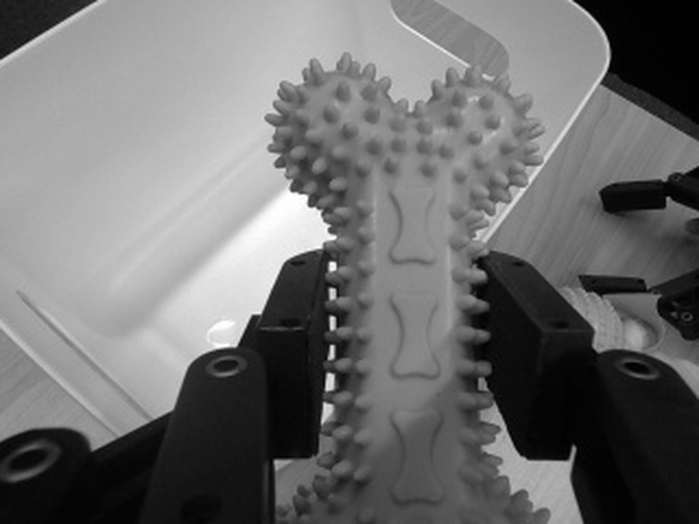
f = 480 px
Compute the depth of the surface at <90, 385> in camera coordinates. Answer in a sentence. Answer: The surface at <90, 385> sits about 14.9 cm away.
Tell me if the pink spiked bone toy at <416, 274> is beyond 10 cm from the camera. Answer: No.
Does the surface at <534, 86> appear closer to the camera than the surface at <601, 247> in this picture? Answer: Yes.
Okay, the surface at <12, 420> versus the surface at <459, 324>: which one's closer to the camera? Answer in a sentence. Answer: The surface at <459, 324> is in front.
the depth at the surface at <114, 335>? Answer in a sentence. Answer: It's roughly 27.3 cm from the lens.
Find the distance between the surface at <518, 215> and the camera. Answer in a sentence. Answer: It's about 34.7 cm away.
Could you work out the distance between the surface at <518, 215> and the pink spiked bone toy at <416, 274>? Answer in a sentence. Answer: The distance is about 28.7 cm.
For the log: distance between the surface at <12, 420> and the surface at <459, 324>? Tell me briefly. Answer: Around 28.5 cm.
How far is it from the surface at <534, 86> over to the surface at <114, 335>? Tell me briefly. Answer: Somewhere around 27.6 cm.
